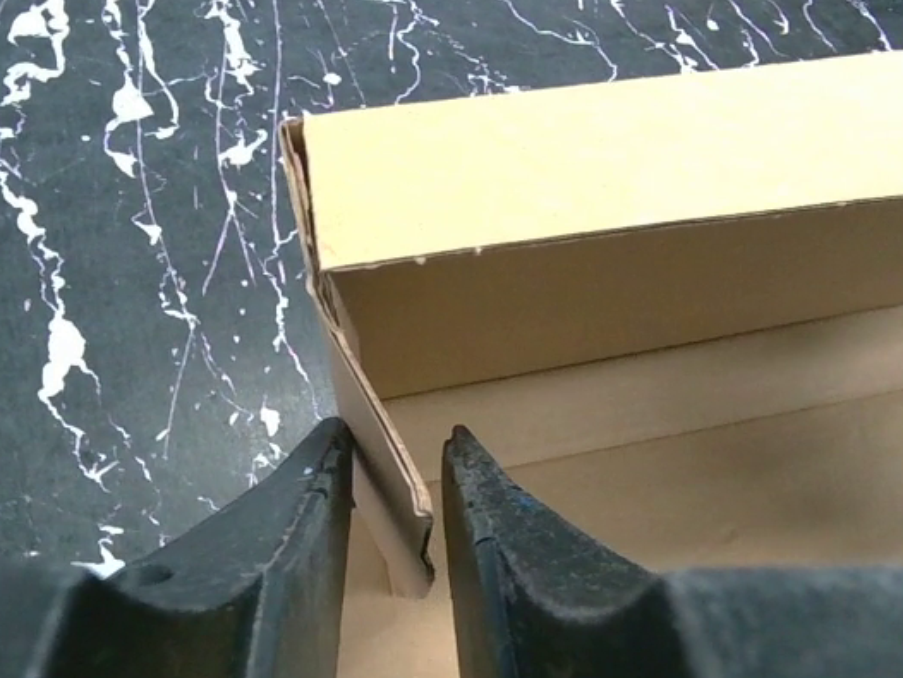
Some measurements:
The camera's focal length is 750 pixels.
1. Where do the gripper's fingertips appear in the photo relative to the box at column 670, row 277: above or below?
below
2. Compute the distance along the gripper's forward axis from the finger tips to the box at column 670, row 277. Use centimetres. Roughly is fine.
3
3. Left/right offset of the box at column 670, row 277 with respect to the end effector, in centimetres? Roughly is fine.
right 6
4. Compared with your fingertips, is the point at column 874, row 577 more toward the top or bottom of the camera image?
bottom
